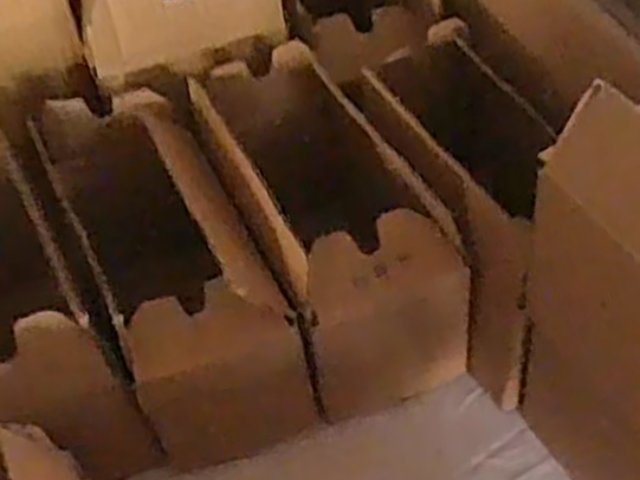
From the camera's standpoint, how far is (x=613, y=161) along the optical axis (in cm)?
34.9

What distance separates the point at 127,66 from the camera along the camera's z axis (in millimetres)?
562

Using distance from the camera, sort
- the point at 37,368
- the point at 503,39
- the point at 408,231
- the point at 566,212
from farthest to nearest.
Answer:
the point at 503,39, the point at 408,231, the point at 37,368, the point at 566,212

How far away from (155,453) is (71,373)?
0.286 ft

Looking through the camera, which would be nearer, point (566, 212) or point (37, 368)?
point (566, 212)

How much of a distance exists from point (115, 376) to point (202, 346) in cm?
4.8

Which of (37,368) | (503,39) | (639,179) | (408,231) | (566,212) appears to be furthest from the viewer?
(503,39)

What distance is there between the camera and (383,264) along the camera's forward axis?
50.1 centimetres

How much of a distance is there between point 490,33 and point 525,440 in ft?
0.847

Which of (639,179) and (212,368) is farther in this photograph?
(212,368)

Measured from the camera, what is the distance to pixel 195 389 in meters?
0.497

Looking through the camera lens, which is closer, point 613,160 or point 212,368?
point 613,160

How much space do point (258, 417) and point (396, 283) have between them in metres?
0.119

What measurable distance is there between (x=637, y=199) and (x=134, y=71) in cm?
33.9

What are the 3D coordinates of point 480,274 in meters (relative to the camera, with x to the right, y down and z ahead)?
(0.091, 0.020, 0.504)

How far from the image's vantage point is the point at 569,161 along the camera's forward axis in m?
0.368

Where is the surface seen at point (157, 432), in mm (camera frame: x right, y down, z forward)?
(-92, 109, 508)

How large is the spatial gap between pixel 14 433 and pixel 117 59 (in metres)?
0.250

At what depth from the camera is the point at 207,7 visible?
55.5 centimetres

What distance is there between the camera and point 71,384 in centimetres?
46.5

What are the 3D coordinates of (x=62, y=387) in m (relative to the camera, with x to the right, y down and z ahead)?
(-0.133, 0.076, 0.464)

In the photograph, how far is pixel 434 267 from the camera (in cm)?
50.8

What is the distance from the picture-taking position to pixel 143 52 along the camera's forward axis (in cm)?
55.9
